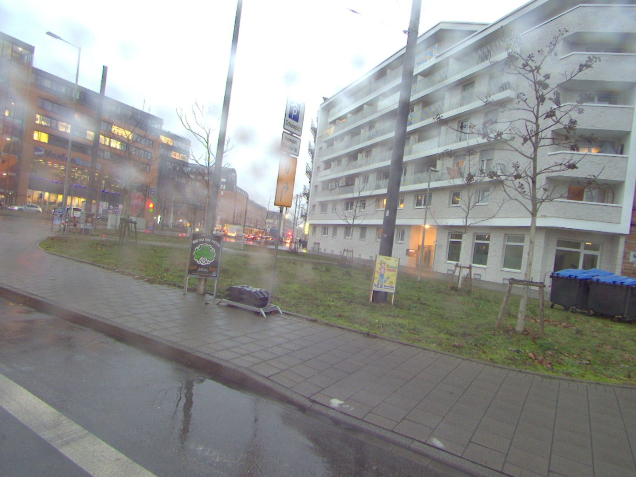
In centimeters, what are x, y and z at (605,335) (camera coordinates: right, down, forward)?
(701, 228, 944)

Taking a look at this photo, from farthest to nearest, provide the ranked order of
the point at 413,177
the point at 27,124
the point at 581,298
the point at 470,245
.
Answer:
1. the point at 27,124
2. the point at 413,177
3. the point at 470,245
4. the point at 581,298

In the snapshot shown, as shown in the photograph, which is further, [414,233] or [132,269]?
[414,233]

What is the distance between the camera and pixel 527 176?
758cm

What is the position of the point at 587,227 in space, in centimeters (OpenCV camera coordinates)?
(1570, -62, 2275)

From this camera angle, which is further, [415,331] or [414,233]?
[414,233]

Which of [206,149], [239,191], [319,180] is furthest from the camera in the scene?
[319,180]

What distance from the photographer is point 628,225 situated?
73.1 feet

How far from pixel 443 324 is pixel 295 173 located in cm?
435

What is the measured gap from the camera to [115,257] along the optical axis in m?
12.8

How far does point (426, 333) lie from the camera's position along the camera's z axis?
7346 mm

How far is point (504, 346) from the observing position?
6.78m

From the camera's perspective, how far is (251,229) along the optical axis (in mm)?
7033

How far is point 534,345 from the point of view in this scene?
6966 mm

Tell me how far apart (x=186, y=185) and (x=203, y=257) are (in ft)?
121

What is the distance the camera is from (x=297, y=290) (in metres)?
10.6

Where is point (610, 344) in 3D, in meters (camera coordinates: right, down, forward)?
(6.13, 2.14, 8.11)

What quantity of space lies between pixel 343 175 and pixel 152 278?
134ft

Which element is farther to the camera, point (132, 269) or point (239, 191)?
point (132, 269)

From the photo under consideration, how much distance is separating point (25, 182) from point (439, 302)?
90.2 meters

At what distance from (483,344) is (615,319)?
874 cm

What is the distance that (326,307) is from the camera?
8638 mm

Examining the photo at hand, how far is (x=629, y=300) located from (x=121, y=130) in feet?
66.1
